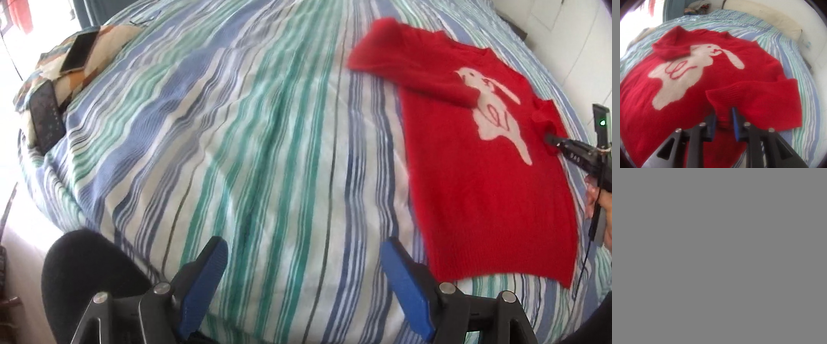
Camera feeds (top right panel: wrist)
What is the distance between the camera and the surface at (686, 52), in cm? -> 17.5 cm.
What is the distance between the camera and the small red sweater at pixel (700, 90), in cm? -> 12.2 cm.
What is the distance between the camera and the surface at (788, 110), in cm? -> 11.7 cm.
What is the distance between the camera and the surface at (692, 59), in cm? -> 16.4 cm.
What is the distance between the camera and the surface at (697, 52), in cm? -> 18.5 cm.
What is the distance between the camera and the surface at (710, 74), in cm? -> 14.4 cm.
